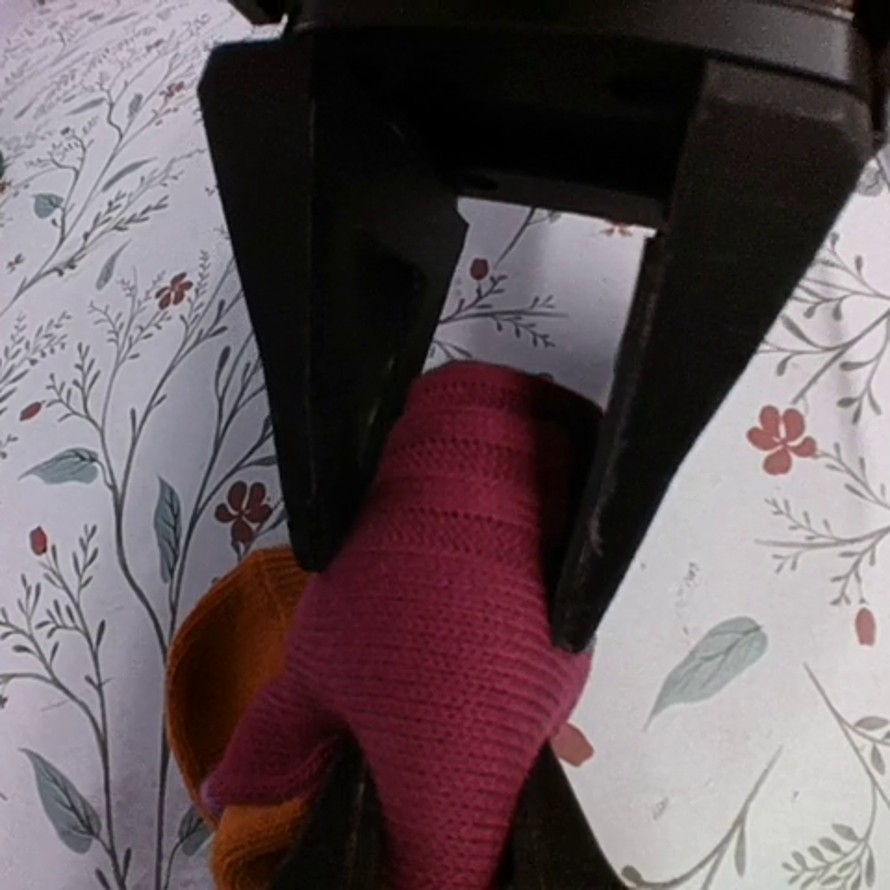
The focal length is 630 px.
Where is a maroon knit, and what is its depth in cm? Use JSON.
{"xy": [419, 649], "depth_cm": 7.7}
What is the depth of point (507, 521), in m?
0.087
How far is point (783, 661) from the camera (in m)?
0.113
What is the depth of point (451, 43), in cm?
6.5
